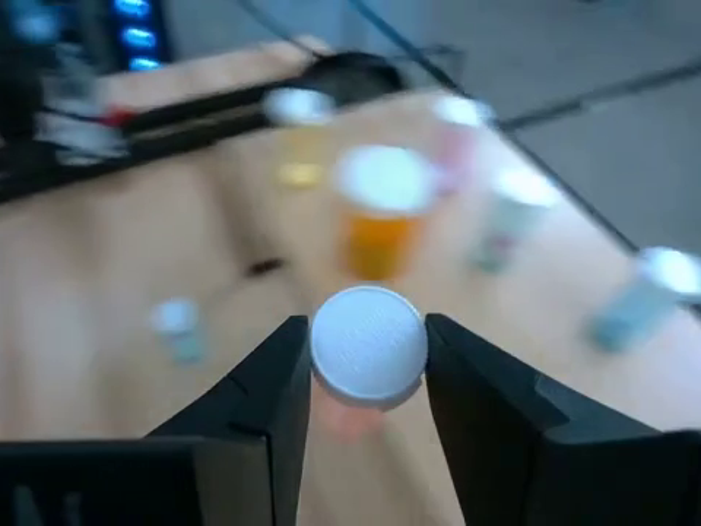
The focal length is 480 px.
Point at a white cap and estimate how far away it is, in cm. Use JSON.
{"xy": [367, 330], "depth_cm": 10.4}
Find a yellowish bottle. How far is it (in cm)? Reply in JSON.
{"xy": [298, 108], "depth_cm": 27.3}
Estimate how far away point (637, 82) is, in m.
2.263
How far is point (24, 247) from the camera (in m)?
0.456
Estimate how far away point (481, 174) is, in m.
0.337
